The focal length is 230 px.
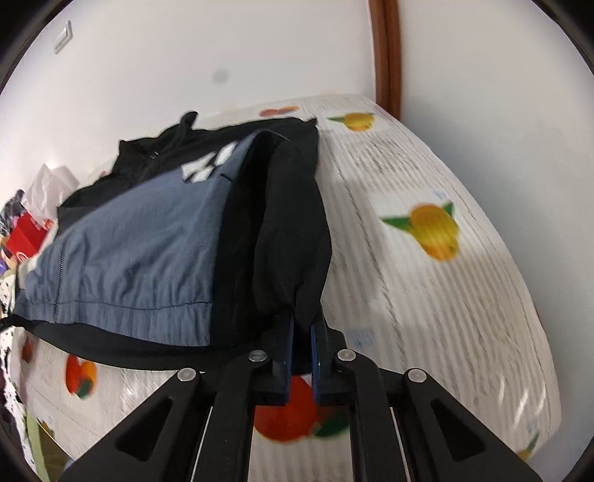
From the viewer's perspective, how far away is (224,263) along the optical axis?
13.1 cm

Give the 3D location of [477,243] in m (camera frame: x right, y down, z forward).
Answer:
(0.159, -0.008, 0.166)

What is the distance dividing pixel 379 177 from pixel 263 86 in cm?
38.4

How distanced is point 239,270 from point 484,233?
219 mm

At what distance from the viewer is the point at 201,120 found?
0.450m

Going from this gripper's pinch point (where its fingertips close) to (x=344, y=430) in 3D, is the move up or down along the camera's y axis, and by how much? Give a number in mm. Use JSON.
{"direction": "down", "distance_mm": 68}

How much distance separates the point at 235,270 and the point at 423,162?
252mm

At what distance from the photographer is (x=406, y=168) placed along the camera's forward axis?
0.781ft

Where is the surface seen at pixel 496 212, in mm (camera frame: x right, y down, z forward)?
(307, -63, 265)

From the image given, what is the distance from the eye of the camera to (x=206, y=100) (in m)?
0.414

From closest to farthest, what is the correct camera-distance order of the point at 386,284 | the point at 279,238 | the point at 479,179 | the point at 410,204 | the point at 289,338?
the point at 289,338 < the point at 279,238 < the point at 386,284 < the point at 410,204 < the point at 479,179

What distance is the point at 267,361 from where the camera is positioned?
74mm

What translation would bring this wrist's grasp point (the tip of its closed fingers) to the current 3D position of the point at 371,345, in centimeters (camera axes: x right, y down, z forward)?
(4.3, 2.3, 0.5)

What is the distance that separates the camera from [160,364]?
0.133 metres

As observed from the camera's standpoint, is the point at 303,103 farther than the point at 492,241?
Yes

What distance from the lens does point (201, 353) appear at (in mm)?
130

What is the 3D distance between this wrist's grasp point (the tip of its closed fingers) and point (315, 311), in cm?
2.0

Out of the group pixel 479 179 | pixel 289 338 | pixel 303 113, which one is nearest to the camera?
pixel 289 338

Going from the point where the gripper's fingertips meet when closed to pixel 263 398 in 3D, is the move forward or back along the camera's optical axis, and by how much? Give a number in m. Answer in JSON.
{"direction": "back", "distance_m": 0.064}

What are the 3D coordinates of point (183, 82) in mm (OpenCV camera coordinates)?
(-273, -387, 365)

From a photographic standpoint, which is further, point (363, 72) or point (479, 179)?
point (363, 72)

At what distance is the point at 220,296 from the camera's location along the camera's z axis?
124 mm

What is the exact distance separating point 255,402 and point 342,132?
0.341 m

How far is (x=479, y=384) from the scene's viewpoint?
0.101 metres

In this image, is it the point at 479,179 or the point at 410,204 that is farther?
the point at 479,179

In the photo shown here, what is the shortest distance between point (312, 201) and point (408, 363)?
0.406 ft

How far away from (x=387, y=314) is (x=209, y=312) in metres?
0.114
